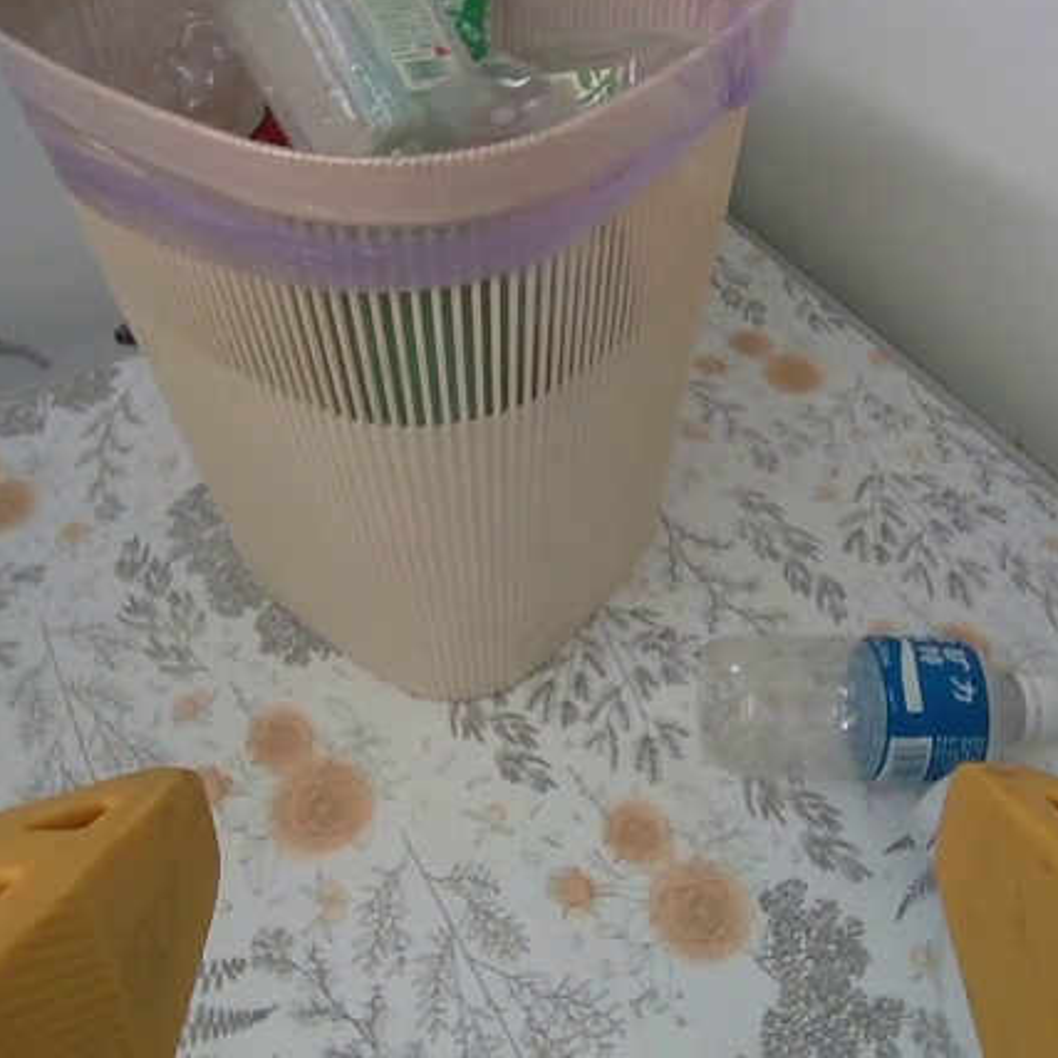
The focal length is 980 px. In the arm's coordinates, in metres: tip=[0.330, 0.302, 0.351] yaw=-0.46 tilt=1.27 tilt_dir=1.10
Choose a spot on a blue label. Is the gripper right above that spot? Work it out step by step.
Blue label: at (868, 709)
Going straight down, the gripper lands: below the picture
Error right in the picture ≈ 0.139 m
Error up in the picture ≈ 0.190 m
Picture right, in the arm's axes = (cos(yaw), sin(yaw)) = (cos(-0.46), sin(-0.46)) = (0.896, -0.444)
Picture up, in the arm's axes = (-sin(yaw), cos(yaw)) = (0.444, 0.896)
Move = error right × picture right + error up × picture up = 0.139 × (0.896, -0.444) + 0.190 × (0.444, 0.896) = (0.209, 0.109) m
New position = tip + move = (0.330, 0.302) + (0.209, 0.109) = (0.539, 0.411) m
Length of the move = √(0.209² + 0.109²) = 0.236 m
Lined up (within 0.02 m)? 0.236 ≥ 0.02, so no
